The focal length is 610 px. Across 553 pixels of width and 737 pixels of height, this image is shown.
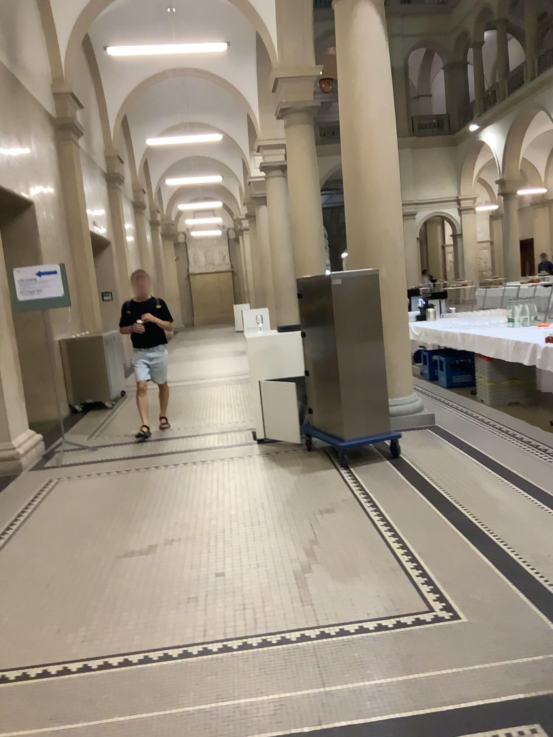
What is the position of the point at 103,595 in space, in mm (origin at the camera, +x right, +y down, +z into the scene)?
(-846, 1117, 2957)

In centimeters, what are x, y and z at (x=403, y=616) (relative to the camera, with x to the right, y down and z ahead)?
(53, 105, 255)

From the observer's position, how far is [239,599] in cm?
281

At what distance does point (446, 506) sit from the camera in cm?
369

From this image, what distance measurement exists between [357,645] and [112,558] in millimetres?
1592

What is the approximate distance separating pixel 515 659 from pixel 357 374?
2738 millimetres

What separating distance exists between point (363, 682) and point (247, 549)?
4.23 feet

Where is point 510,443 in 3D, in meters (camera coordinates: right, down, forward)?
(1.83, 0.61, 4.79)

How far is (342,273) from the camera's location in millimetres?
4672

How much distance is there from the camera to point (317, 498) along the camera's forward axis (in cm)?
408

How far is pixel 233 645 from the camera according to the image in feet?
8.02

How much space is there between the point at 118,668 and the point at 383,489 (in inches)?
87.5

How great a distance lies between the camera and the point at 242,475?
15.5 feet

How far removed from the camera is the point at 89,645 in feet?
8.35

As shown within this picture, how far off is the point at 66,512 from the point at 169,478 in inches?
34.6

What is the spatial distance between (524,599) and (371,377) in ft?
7.74

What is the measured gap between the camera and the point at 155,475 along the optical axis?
4918 millimetres

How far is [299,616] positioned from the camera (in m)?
2.62
